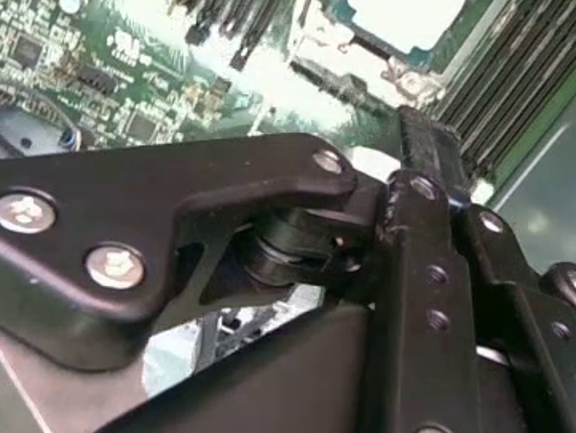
* **distance from camera to the spot at <544, 80> (centimetres):** 27.1
* **the spot at <348, 29> z-depth (centimetres):** 26.8
* **farther target (the spot at <203, 3>, the spot at <524, 291>):** spot at <203, 3>
